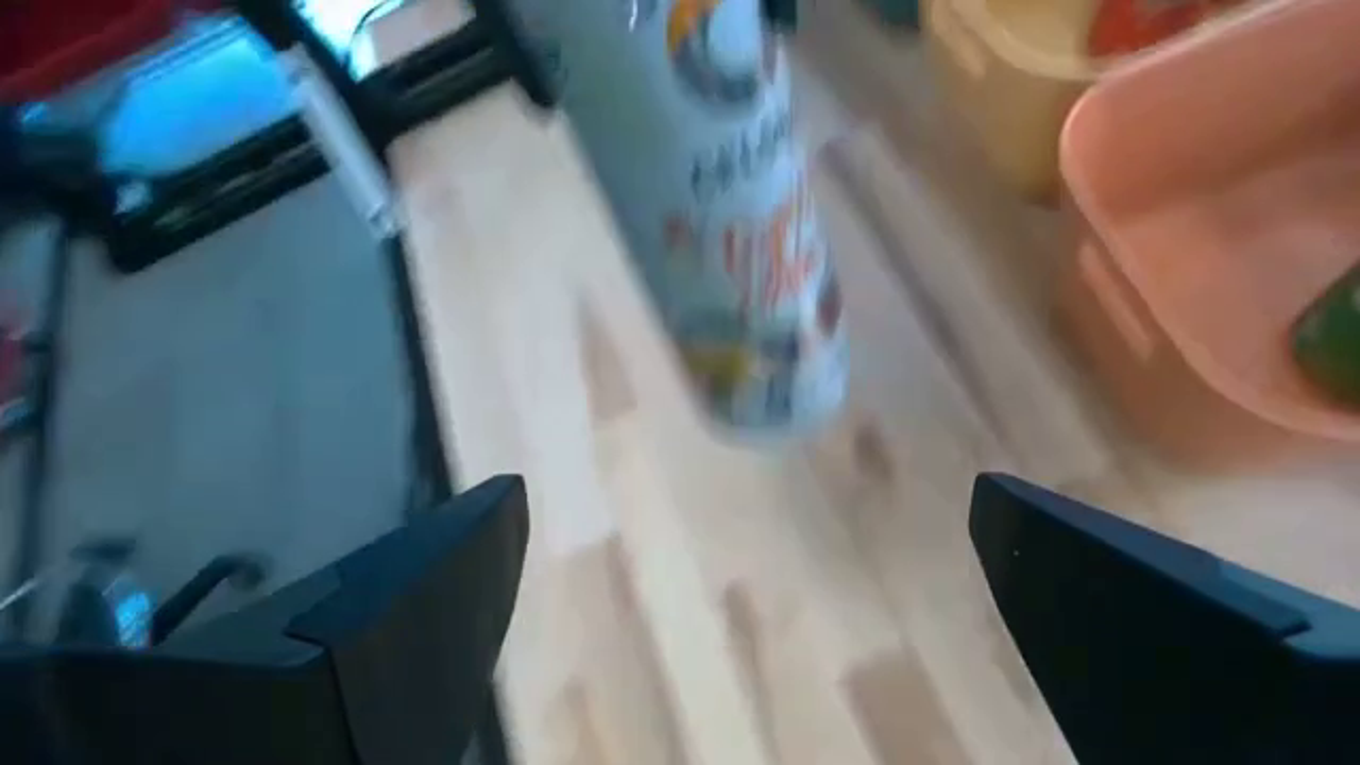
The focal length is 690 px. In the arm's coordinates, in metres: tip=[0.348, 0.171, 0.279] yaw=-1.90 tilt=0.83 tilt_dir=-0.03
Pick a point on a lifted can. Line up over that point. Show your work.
Lifted can: pixel (744, 236)
Going straight down, the gripper lands at: (882, 636)
Offset right in the picture: about -0.009 m
Offset up in the picture: about 0.080 m
Picture right, in the arm's axes = (cos(yaw), sin(yaw)) = (cos(-1.90), sin(-1.90)) = (-0.323, -0.946)
Picture up, in the arm's axes = (-sin(yaw), cos(yaw)) = (0.946, -0.323)
Move = offset right * picture right + offset up * picture up = -0.009 * (-0.323, -0.946) + 0.080 * (0.946, -0.323) = (0.079, -0.017) m
Target = tip + move = (0.348, 0.171) + (0.079, -0.017) = (0.427, 0.154) m
Length of the move = sqrt(0.079^2 + (-0.017)^2) = 0.081 m
Lined up before moving (within 0.02 m)? 0.081 >= 0.02, so no
